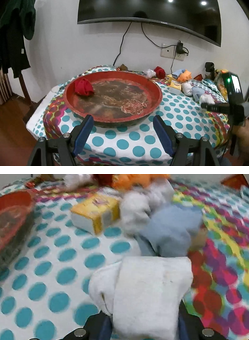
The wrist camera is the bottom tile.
What is the depth value of the yellow box near (96,210)? A rough figure will do. Spell it out. Twenty-one centimetres
What is the depth value of the light blue cloth near (170,231)? A rough figure will do. Spell it out. Fifteen centimetres
What is the depth value of the folded white cloth near (149,289)? A rough figure will do. Spell it out. Ten centimetres
What's the folded white cloth near (149,289)'s width? A rough figure will do. Spell it out. Six centimetres
